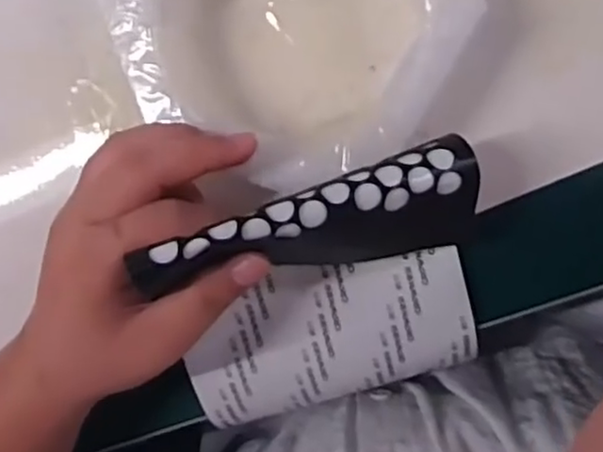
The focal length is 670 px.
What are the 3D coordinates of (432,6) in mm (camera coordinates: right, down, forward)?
(52, -87, 266)

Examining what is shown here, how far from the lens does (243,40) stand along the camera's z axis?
12.11 inches

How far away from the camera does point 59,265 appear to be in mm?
253

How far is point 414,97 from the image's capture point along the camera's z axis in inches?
10.68

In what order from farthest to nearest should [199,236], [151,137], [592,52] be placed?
[592,52] → [151,137] → [199,236]

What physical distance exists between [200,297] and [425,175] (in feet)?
0.321

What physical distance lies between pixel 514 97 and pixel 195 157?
5.65 inches

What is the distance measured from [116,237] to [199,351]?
9.0 centimetres

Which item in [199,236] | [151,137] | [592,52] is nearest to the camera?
[199,236]

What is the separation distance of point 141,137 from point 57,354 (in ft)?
0.296

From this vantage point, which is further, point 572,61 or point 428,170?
point 572,61

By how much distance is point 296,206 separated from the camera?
0.243m

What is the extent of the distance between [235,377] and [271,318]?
0.034 meters

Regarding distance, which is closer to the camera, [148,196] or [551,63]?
[148,196]

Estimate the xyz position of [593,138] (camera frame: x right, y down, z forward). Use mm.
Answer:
(128, -38, 293)

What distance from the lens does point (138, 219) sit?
24.8 centimetres

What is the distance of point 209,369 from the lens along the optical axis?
315 millimetres

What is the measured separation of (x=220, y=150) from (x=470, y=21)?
111 mm

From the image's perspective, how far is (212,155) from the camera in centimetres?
25.6

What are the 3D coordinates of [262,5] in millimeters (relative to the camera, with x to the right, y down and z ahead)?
(-18, -101, 307)

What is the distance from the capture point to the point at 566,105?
293mm

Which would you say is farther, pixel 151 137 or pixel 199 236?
pixel 151 137

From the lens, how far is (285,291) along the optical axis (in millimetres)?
305
